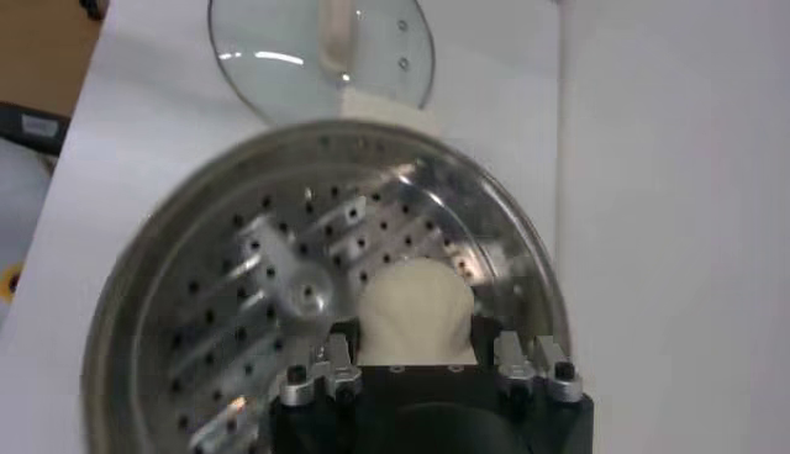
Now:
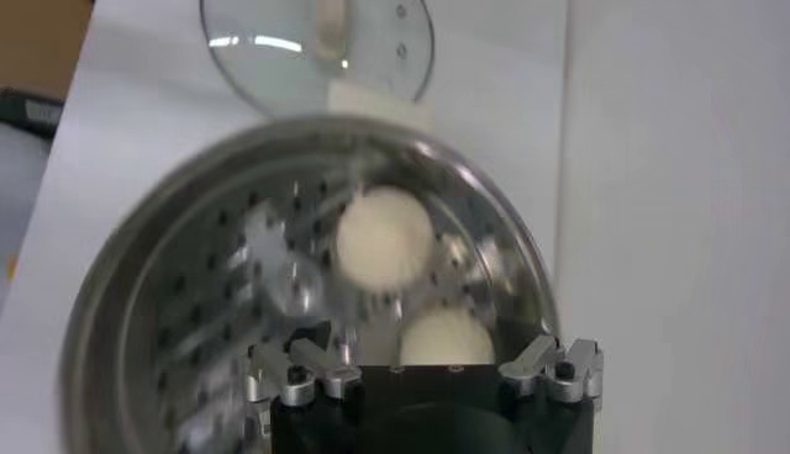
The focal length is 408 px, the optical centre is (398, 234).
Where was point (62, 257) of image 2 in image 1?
[69, 264]
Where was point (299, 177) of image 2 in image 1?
[311, 181]
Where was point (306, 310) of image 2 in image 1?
[319, 313]
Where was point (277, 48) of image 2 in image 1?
[281, 61]
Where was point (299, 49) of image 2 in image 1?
[301, 64]
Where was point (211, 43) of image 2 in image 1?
[220, 57]
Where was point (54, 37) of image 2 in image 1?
[55, 53]
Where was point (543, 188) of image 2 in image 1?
[543, 196]
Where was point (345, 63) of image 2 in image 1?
[346, 77]
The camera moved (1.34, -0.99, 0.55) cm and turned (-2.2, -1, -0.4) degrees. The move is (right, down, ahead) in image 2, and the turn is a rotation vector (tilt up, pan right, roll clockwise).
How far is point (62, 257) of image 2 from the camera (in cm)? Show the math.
Match in image 1: (69, 264)
Lens distortion: small
Corrected for the turn = (69, 264) rotated by (2.2, 1, 0.4) degrees = (81, 246)
Disparity in x = 81 − 62 = 19 px
Pixels from centre = 81 − 398 = -317 px
Depth = (focal length × move right − pixels from centre × move ahead) ÷ disparity = (408 × 1.34 − (-317) × 0.55) ÷ 19 = (546.72 − (-174.35)) ÷ 19 = 721.07 ÷ 19 = 38.0 cm
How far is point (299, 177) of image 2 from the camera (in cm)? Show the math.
Match in image 1: (311, 181)
Lens distortion: small
Corrected for the turn = (311, 181) rotated by (2.2, 1, 0.4) degrees = (318, 165)
Disparity in x = 318 − 299 = 19 px
Pixels from centre = 318 − 398 = -80 px
Depth = (focal length × move right − pixels from centre × move ahead) ÷ disparity = (408 × 1.34 − (-80) × 0.55) ÷ 19 = (546.72 − (-44)) ÷ 19 = 590.72 ÷ 19 = 31.1 cm
